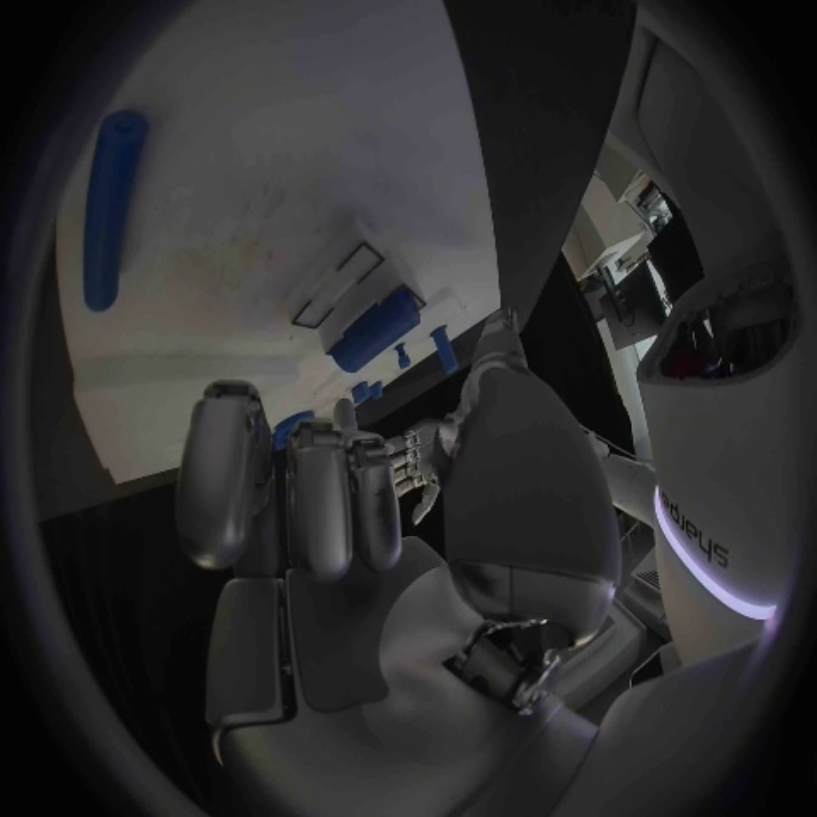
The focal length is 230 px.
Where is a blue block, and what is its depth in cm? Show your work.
Pixel: (383, 324)
Endpoints: (335, 361), (413, 301)
Size in pixels = √((413 − 335)² + (361 − 301)²) = 98 px
Real size ≈ 6.0 cm
Distance = focal length × real size / size in pixels = 230 × 6.0 / 98 = 14.1 cm
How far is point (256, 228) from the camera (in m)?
0.067
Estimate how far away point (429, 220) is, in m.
0.110
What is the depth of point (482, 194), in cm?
10.6
